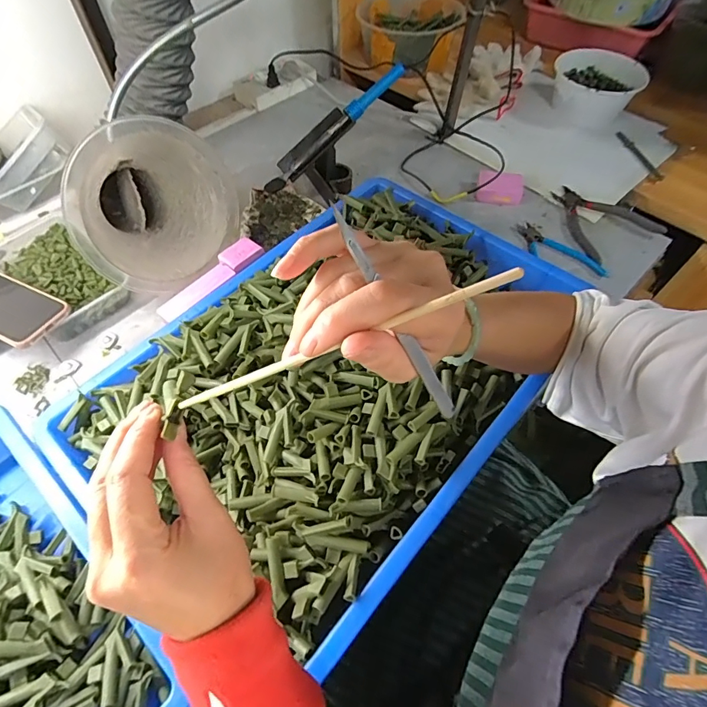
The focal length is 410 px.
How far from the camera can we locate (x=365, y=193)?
2.119 feet

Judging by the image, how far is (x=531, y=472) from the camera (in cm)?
59.7

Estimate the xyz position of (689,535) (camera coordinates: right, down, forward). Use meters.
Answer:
(0.191, 0.103, 0.235)

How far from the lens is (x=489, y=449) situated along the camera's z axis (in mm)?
413

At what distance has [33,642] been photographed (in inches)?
14.02

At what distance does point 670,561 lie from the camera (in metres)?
0.236

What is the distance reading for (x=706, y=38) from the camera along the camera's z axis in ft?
2.830

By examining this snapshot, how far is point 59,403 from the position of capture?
1.745ft

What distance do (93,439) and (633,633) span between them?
1.555 ft

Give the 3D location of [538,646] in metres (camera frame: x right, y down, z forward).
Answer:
(0.111, 0.175, 0.248)

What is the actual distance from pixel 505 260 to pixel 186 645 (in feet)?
1.773

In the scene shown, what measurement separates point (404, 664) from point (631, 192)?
80.3cm

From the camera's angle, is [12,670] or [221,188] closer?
[12,670]

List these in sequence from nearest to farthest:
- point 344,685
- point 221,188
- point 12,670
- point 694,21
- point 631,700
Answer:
point 631,700
point 12,670
point 344,685
point 221,188
point 694,21

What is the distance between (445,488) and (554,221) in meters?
0.525

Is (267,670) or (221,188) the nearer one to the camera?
(267,670)

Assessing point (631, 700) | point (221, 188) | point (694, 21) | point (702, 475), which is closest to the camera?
point (631, 700)

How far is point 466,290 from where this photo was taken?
0.177 m

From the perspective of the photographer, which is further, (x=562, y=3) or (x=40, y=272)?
(x=562, y=3)

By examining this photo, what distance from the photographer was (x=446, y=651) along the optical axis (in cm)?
41.4

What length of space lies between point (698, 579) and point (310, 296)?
26.1 cm

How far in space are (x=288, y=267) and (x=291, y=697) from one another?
0.244 m

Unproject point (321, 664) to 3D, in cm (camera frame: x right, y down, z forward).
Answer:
(-2.4, 23.5, 31.3)
